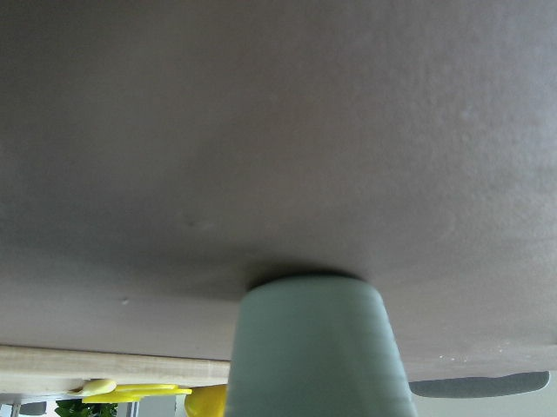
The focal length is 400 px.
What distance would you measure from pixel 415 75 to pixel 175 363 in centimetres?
33.5

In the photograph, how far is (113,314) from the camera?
0.631 ft

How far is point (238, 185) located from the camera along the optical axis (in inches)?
3.45

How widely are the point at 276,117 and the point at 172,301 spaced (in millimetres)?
129

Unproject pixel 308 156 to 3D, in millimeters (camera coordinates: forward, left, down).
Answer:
(79, -6, -10)

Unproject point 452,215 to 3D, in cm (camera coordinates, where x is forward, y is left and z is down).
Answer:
(10.5, -4.5, 0.2)

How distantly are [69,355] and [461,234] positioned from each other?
280mm

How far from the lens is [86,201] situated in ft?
0.300

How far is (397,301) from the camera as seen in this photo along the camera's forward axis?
7.41 inches

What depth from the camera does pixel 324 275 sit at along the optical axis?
0.145m

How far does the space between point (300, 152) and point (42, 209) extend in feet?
0.208

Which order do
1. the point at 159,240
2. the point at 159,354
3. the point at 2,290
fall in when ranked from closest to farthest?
the point at 159,240 → the point at 2,290 → the point at 159,354

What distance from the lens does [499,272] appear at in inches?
6.00

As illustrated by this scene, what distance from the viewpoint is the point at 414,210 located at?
0.102 metres

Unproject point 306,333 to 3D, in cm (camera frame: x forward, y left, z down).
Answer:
(13.0, -0.9, 4.1)

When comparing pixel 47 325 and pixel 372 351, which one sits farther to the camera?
pixel 47 325

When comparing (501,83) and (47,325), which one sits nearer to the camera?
(501,83)

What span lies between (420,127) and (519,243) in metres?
0.078

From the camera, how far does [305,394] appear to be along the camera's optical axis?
119mm

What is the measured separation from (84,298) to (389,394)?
0.123 meters

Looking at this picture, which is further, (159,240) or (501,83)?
(159,240)

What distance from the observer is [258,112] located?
2.63 inches

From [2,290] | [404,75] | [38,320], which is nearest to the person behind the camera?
[404,75]
